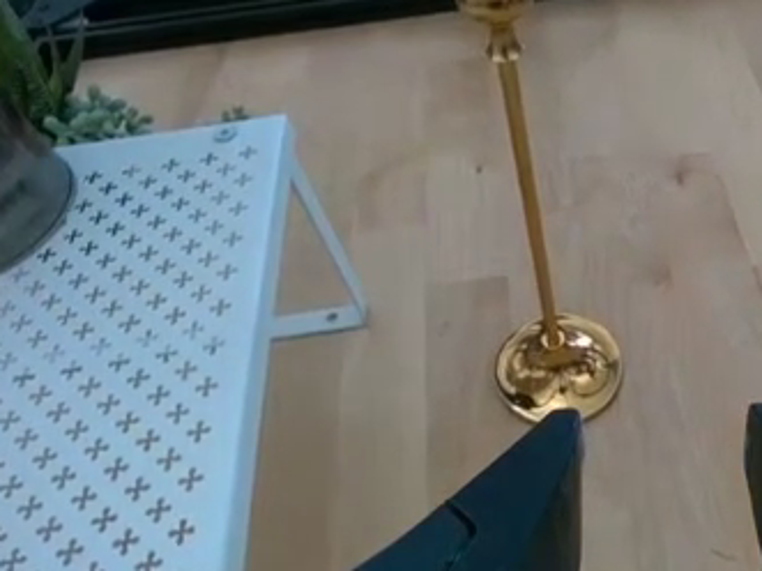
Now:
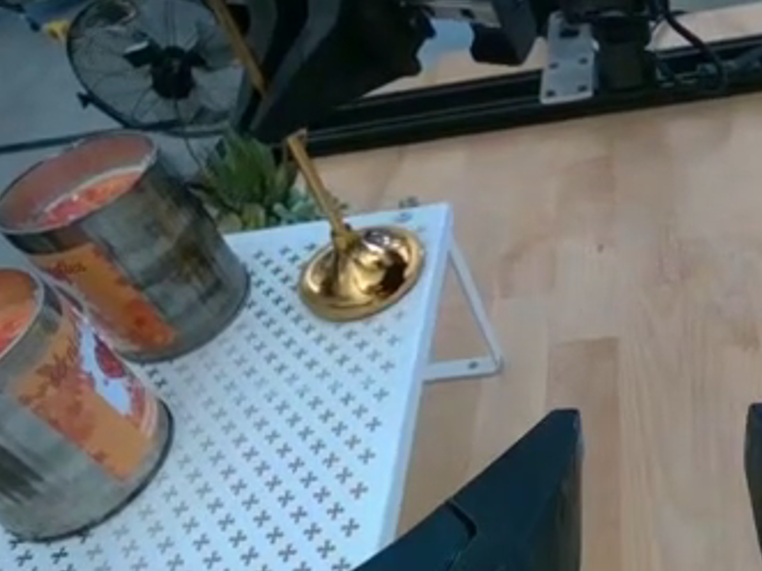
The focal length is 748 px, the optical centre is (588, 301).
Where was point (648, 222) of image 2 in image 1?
[533, 137]
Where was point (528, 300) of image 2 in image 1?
[395, 234]
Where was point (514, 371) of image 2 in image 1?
[384, 321]
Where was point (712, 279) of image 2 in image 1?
[613, 204]
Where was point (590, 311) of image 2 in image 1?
[472, 246]
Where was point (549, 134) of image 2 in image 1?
[407, 31]
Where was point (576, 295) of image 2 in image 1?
[454, 227]
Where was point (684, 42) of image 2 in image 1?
out of view
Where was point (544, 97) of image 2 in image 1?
out of view
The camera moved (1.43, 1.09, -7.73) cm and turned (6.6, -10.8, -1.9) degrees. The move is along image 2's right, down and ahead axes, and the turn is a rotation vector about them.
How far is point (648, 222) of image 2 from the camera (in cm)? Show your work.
Match in image 1: (533, 137)
Lens distortion: small
Corrected for the turn = (533, 137) rotated by (-6.6, 10.8, 1.9) degrees = (678, 226)
Disparity in x = 678 - 648 = 30 px
Pixels from centre = 678 - 588 = 90 px
Depth = (focal length × move right - pixels from centre × move ahead) / disparity = (748 × 1.43 - 90 × (-7.73)) / 30 = (1069.64 - (-695.7)) / 30 = 1765.34 / 30 = 58.8 cm
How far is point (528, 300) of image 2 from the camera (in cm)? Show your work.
Match in image 1: (395, 234)
Lens distortion: small
Corrected for the turn = (395, 234) rotated by (-6.6, 10.8, 1.9) degrees = (541, 317)
Disparity in y = 317 - 300 = 17 px
Pixels from centre = 317 - 301 = 16 px
Depth = (focal length × move down - pixels from centre × move ahead) / disparity = (748 × 1.09 - 16 × (-7.73)) / 17 = (815.32 - (-123.68)) / 17 = 939 / 17 = 55.2 cm
